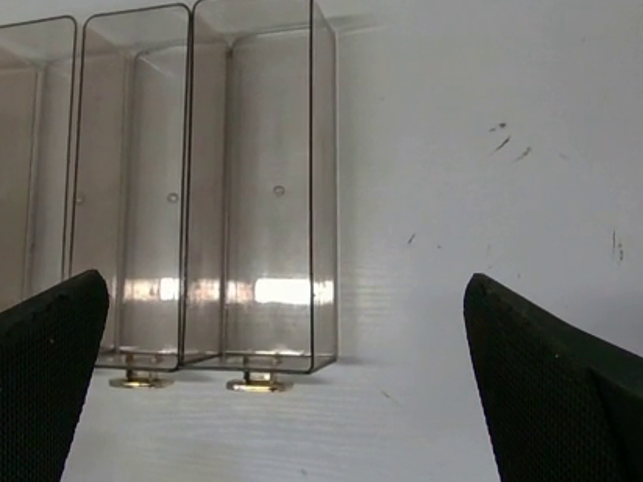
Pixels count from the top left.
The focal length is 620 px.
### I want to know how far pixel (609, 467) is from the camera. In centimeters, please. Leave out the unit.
7.9

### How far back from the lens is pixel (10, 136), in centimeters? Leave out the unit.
47.0

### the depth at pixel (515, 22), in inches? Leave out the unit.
15.0

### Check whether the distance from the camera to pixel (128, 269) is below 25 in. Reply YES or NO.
YES

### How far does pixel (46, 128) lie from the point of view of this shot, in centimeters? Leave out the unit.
46.2

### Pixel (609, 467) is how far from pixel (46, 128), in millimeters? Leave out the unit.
471

